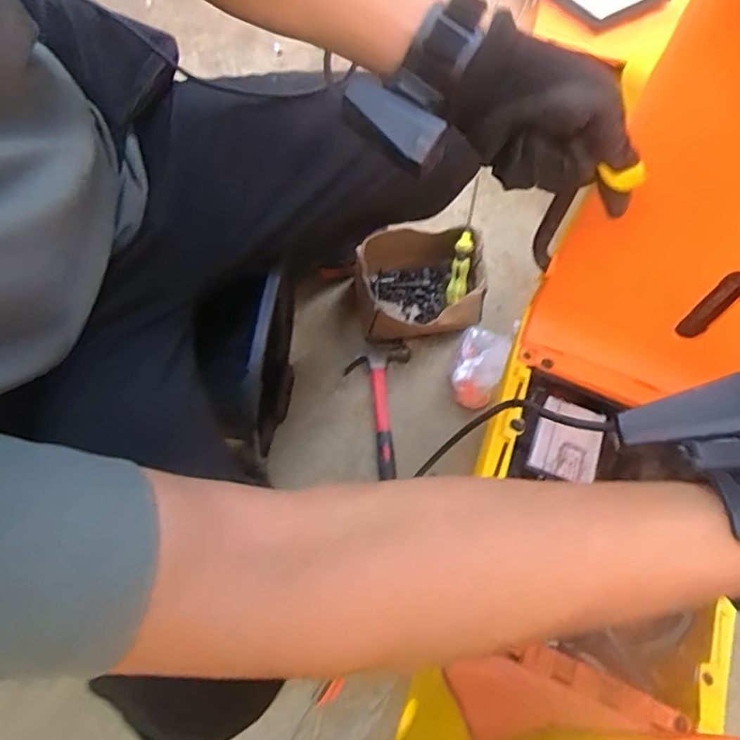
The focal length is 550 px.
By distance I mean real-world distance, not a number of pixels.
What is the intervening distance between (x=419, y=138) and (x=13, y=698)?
2.663 feet

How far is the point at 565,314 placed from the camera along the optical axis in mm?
619

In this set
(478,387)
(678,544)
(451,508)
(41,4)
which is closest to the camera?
(678,544)

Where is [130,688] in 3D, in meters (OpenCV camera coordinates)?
(-0.133, 0.177, 0.304)

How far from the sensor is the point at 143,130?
479 millimetres

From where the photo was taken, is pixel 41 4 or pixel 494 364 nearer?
pixel 41 4

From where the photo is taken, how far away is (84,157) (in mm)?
338

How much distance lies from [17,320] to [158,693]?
8.50 inches

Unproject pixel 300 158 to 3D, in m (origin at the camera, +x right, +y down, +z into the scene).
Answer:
(-0.062, -0.188, 0.485)

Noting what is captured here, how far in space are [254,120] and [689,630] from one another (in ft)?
2.050

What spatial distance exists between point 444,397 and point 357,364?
147 mm

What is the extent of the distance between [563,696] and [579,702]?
14 millimetres

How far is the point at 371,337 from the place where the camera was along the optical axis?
87.9cm

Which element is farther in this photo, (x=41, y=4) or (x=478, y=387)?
(x=478, y=387)

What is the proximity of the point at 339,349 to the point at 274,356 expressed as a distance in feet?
0.425

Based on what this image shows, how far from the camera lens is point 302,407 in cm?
84.7

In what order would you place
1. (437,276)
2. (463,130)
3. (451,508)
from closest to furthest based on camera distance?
1. (451,508)
2. (463,130)
3. (437,276)

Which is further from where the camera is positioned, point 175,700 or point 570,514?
point 175,700

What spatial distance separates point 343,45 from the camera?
0.344 m

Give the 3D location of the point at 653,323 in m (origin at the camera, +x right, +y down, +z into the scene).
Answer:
(0.298, -0.049, 0.576)

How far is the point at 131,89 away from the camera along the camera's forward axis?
454mm

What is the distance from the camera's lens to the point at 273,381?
2.553ft

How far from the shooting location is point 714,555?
202 millimetres
